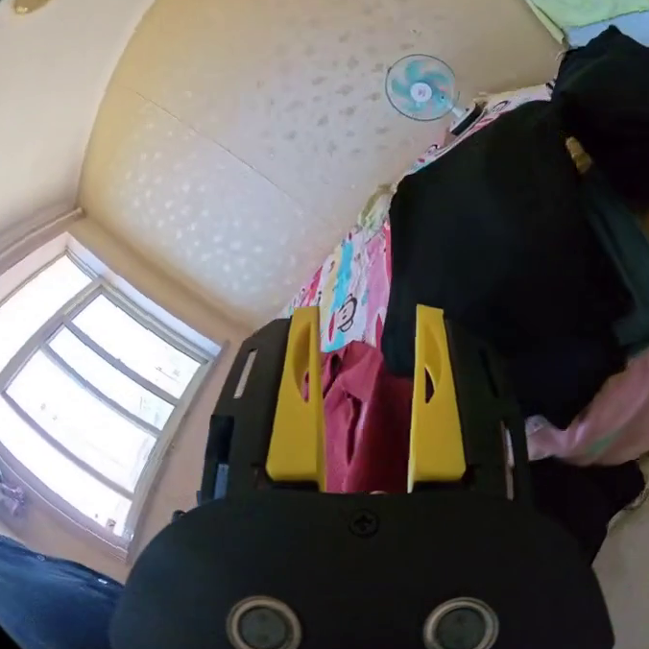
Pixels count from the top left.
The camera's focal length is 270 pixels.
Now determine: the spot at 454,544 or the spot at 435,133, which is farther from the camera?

The spot at 435,133.

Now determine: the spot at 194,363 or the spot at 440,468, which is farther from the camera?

The spot at 194,363.

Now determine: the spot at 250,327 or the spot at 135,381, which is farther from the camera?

The spot at 250,327.

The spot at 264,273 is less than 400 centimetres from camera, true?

Yes.

